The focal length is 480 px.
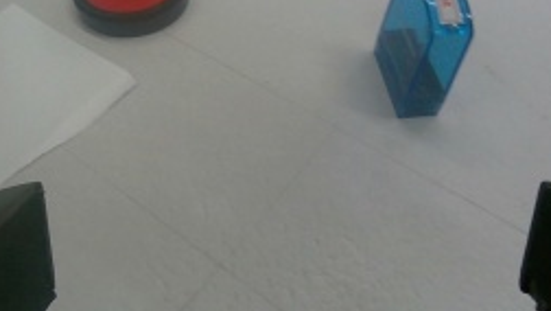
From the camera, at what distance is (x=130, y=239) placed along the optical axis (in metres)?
0.202

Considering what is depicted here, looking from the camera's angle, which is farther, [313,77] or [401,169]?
[313,77]

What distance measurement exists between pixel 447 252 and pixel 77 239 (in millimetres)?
159

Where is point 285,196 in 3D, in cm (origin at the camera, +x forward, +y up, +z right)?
(21.8, -1.9, 0.4)

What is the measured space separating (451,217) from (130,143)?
0.154m

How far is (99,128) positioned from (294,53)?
0.372 ft

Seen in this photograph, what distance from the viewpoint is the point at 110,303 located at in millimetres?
186

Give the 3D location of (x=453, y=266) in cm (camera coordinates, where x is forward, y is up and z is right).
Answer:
(20.2, -4.6, 7.4)

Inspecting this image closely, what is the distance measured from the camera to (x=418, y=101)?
0.238 m

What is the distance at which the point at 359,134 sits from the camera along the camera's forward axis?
0.240 metres

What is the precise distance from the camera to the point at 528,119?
0.819ft

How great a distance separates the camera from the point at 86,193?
21.4 centimetres

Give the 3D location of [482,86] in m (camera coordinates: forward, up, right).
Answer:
(0.262, 0.036, 0.109)

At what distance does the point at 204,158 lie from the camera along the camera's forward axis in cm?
22.7

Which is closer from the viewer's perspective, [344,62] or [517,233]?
[517,233]

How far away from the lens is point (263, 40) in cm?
27.5

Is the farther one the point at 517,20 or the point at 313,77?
the point at 517,20

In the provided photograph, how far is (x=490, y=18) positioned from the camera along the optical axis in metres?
0.294

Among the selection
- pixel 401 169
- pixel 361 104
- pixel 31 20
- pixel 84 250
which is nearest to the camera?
pixel 84 250

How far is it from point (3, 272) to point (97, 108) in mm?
183

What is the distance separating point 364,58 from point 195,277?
0.153 metres

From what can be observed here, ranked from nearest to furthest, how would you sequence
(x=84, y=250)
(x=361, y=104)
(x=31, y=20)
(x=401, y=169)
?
(x=84, y=250) → (x=401, y=169) → (x=361, y=104) → (x=31, y=20)

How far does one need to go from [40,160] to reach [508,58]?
25.5cm
